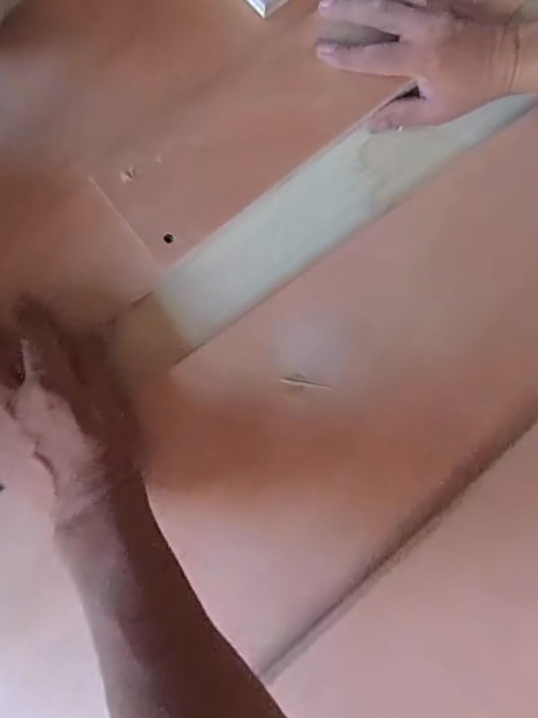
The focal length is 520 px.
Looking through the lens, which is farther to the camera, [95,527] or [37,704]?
[37,704]

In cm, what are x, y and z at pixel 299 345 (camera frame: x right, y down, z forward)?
(2.4, -1.8, 42.3)

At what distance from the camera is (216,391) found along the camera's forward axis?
1.385 ft

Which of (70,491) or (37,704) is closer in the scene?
(70,491)

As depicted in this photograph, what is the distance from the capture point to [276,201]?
450 millimetres

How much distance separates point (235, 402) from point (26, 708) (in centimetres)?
24.5

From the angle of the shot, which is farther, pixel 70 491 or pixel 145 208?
pixel 145 208

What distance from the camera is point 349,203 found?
45.9cm

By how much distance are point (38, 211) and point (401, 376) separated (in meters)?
0.317

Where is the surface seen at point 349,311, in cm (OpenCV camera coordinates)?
(6.4, -4.4, 41.8)

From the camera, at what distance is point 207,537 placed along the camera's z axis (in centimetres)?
42.3

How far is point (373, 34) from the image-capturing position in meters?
0.395

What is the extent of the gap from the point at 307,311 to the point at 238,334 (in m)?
0.059

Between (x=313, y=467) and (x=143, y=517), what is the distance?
133mm

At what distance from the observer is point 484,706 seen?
0.455 meters

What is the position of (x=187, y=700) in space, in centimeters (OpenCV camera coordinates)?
(-4.1, 16.0, 30.0)

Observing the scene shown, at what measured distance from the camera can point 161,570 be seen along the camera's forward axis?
1.132ft

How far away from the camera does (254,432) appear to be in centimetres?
42.5

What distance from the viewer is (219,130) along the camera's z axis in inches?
16.40

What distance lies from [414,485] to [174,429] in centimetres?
18.7
